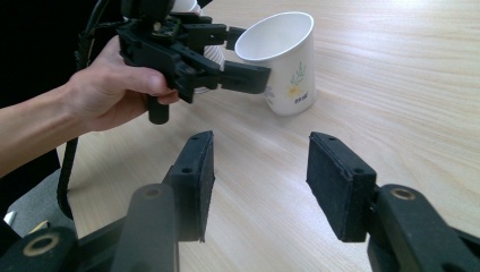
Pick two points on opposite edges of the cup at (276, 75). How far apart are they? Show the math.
Real size: about 9.6 cm
Edges: (273, 16), (278, 113)
Size in the image = sqrt((278 - 273)^2 + (113 - 16)^2) = 97 px
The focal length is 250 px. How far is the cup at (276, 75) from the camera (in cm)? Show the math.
Distance = focal length * real size / size in the image = 250 * 9.6 / 97 = 24.7 cm
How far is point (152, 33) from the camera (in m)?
0.207
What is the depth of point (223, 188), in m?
0.232
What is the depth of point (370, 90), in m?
0.240
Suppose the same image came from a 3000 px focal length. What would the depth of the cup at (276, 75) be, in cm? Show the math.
Distance = focal length * real size / size in the image = 3000 * 9.6 / 97 = 296.9 cm
